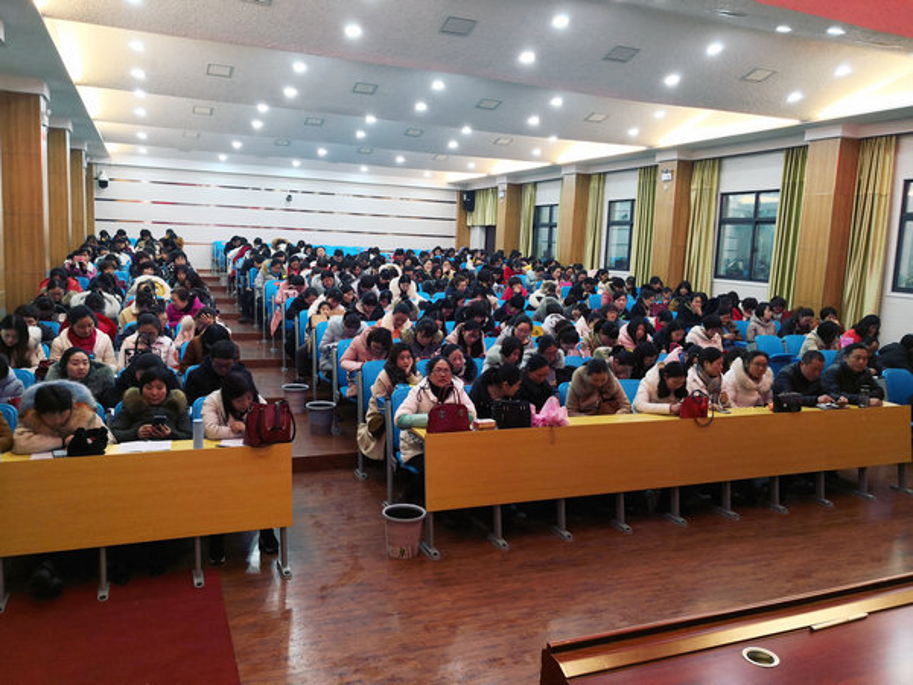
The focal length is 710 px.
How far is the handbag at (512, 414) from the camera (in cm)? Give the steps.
Opposite edges: (492, 415), (532, 415)
Physical size: about 25.9 cm
Apparent size = 532 - 492 = 40 px
Distance = focal length * physical size / apparent size = 710 * 25.9 / 40 = 459.7 cm
